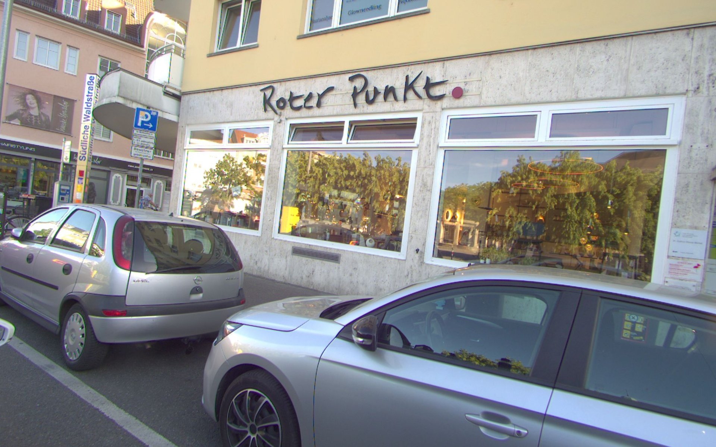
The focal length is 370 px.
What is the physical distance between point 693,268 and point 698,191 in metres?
0.93

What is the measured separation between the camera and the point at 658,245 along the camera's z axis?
5440 millimetres

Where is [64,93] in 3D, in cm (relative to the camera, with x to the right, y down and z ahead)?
(-1776, -812, 2211)

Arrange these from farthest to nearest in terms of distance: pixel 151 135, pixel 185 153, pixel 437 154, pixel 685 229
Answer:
pixel 185 153 → pixel 151 135 → pixel 437 154 → pixel 685 229

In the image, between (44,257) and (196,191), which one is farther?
(196,191)

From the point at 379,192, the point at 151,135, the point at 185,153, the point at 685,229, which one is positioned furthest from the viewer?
the point at 379,192

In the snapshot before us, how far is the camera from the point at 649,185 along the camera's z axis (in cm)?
725

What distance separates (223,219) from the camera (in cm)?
1146

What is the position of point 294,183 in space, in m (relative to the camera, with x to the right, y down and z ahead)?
(-1.53, -1.12, 8.59)

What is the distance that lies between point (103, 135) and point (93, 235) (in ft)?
83.5

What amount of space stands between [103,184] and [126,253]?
25.4 metres

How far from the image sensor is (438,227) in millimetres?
6503

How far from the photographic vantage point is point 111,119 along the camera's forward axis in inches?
430

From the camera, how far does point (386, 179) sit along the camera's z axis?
12.4 metres

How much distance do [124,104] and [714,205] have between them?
1151cm

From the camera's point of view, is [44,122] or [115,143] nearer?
[44,122]

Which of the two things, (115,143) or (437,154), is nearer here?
(437,154)

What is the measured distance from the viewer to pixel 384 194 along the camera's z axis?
1245cm

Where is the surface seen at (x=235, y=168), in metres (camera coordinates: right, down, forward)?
(-3.92, -1.97, 11.59)

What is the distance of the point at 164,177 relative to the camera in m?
25.7

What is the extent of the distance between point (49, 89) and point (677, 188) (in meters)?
29.1

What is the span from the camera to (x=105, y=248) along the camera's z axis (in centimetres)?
321

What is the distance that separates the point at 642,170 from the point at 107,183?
2776cm
